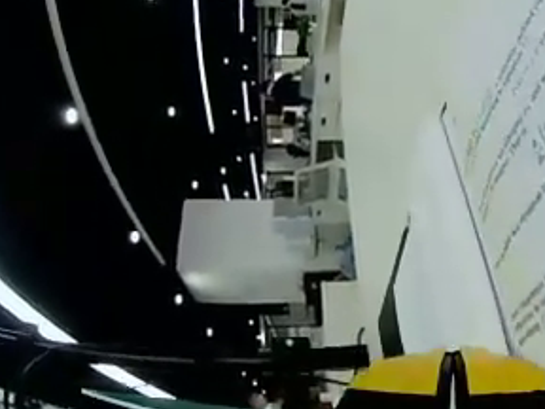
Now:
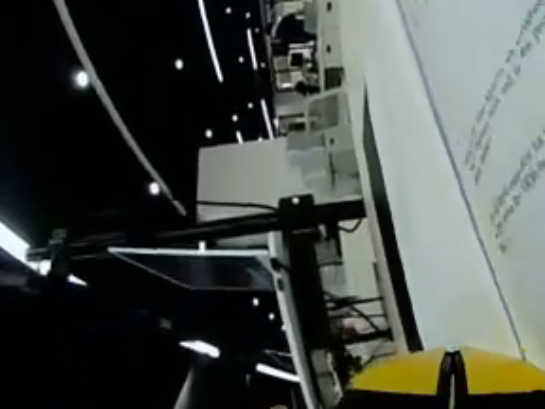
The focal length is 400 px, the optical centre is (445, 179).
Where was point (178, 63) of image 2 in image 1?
[171, 110]
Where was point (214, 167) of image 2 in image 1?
[198, 221]
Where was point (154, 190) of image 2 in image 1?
[134, 238]
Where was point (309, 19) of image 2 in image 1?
[306, 83]
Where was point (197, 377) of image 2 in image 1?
out of view
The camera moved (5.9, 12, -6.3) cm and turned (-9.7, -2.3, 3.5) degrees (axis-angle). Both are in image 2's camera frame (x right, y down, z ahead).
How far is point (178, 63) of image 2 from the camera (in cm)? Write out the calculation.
Match in image 1: (171, 110)
Lens distortion: too large to triangulate
Depth ≈ 390.0 cm
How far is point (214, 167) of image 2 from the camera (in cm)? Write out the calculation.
Match in image 1: (198, 221)
Lens distortion: too large to triangulate
Depth ≈ 427.5 cm
